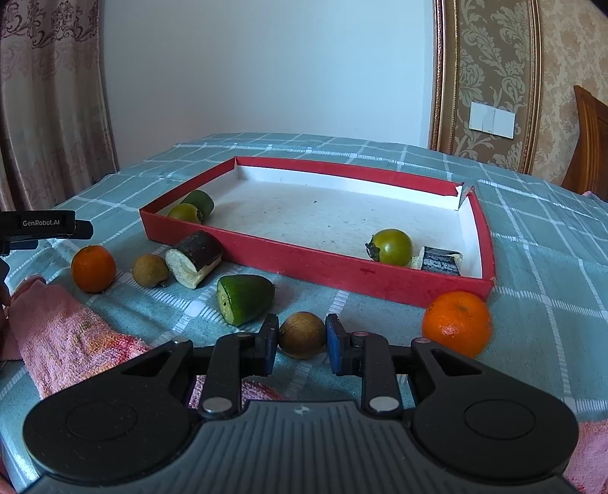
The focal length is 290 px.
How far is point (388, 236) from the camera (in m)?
0.208
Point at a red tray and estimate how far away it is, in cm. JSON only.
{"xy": [312, 262], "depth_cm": 19.7}
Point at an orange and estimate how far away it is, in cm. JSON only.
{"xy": [458, 322], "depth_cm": 13.5}
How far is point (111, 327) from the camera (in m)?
0.168
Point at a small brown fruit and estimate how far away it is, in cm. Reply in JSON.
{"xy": [302, 335], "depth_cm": 12.4}
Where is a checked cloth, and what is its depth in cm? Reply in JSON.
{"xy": [532, 304], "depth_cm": 17.6}
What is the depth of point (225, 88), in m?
0.827
